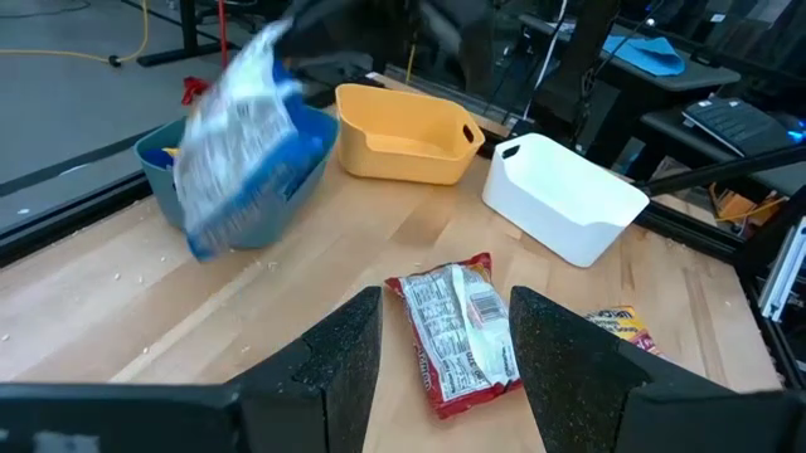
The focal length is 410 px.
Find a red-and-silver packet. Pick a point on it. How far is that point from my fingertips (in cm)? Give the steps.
Where the fingertips would meet: at (444, 302), depth ≈ 11.0 cm
Red-and-silver packet: at (460, 334), depth ≈ 35.8 cm
Forward = object depth − fingertip depth = 35.8 − 11.0 = 24.8 cm
Right of the fingertips ≈ 3.7 cm
Down from the fingertips ≈ 7.1 cm
Total distance = √(forward² + right² + down²) = √(24.8² + 3.7² + 7.1²) = 26.1 cm
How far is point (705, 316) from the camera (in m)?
0.53
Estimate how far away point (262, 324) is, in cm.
36.3
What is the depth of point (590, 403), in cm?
6.6
